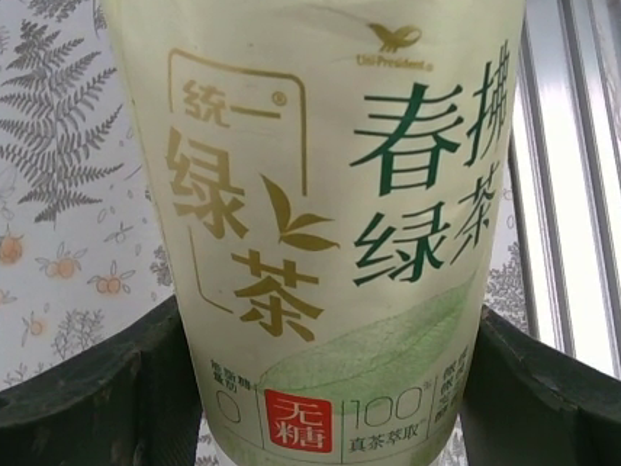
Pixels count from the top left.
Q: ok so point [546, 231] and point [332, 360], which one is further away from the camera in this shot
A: Point [546, 231] is further away.
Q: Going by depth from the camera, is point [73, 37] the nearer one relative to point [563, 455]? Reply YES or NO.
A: NO
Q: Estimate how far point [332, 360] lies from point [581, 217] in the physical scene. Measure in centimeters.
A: Straight line: 29.3 cm.
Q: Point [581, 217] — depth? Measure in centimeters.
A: It's roughly 33.4 cm from the lens.
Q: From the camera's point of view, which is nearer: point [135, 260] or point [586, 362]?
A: Point [586, 362].
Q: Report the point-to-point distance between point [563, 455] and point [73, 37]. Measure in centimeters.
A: approx 43.1 cm
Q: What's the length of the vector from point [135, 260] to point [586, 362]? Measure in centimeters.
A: Looks like 28.1 cm.
